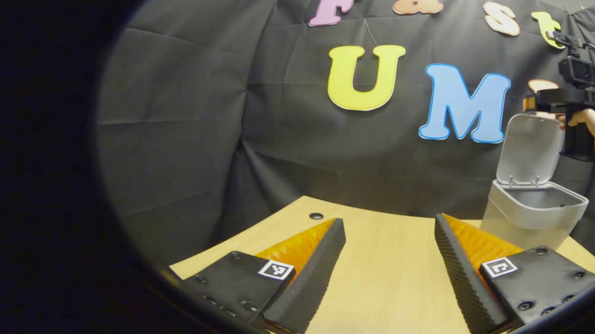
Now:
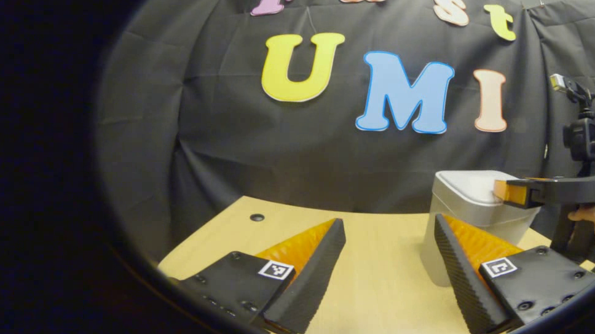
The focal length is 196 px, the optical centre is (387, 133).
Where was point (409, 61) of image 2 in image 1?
[467, 73]
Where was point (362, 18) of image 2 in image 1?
[419, 29]
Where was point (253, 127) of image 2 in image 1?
[319, 132]
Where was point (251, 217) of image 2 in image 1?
[310, 216]
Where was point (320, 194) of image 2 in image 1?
[380, 197]
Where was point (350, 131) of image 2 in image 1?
[413, 139]
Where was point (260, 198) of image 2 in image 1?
[320, 198]
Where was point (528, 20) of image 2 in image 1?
[574, 26]
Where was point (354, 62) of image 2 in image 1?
[415, 73]
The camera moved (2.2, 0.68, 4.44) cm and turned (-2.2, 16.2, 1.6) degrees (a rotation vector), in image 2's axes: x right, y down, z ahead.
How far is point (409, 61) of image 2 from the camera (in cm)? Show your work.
Match in image 1: (467, 73)
Lens distortion: too large to triangulate
Depth ≈ 71.8 cm
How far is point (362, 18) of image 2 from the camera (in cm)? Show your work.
Match in image 1: (419, 29)
Lens distortion: too large to triangulate
Depth ≈ 67.2 cm
